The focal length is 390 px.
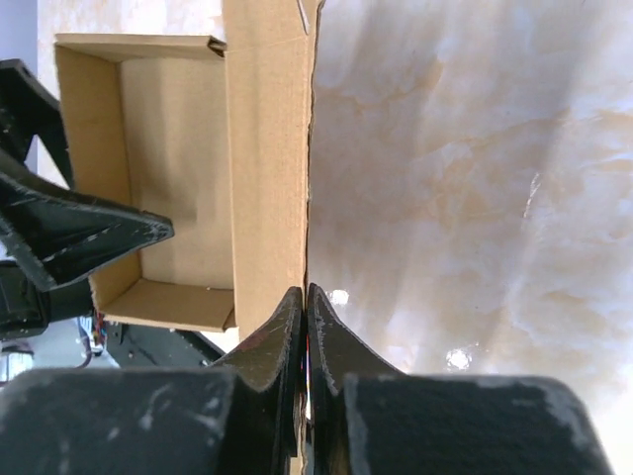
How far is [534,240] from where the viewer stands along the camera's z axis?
208mm

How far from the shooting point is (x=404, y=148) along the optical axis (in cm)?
24.9

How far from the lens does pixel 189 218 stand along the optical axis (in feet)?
0.930

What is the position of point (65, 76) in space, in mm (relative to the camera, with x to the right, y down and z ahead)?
(-145, -95, 222)

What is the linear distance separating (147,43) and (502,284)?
240mm

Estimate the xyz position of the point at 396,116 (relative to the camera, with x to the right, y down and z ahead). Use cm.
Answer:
(5.2, -8.1, 25.0)

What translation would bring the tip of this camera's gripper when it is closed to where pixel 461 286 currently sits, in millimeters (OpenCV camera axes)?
(92, 8, 86)

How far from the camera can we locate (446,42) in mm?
226

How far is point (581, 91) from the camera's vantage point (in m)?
0.189

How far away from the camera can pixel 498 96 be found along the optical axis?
211 millimetres

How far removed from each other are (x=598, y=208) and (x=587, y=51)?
2.99 inches

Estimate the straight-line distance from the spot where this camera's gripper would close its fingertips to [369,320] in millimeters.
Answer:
141

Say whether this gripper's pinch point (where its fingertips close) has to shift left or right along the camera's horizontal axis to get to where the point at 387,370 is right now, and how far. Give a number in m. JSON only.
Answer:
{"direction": "right", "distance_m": 0.017}

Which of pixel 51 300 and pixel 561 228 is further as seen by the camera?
pixel 51 300

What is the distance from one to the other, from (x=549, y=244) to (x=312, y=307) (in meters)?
0.153

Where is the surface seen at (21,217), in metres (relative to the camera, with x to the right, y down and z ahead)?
(-0.164, -0.013, 0.213)

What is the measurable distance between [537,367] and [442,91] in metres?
0.167

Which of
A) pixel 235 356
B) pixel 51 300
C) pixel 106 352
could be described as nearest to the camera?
pixel 235 356

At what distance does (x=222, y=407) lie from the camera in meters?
0.031

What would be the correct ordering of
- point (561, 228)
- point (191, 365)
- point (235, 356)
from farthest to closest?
point (191, 365), point (561, 228), point (235, 356)

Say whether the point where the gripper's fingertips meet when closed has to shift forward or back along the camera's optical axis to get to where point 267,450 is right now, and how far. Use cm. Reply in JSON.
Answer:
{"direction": "back", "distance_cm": 10.0}

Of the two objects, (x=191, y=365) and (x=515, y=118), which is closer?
(x=515, y=118)

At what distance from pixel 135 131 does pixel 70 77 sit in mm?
49

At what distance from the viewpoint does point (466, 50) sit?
0.720 ft

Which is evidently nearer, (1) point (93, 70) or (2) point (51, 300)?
(1) point (93, 70)

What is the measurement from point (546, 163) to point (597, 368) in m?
0.108

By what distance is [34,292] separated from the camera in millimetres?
477
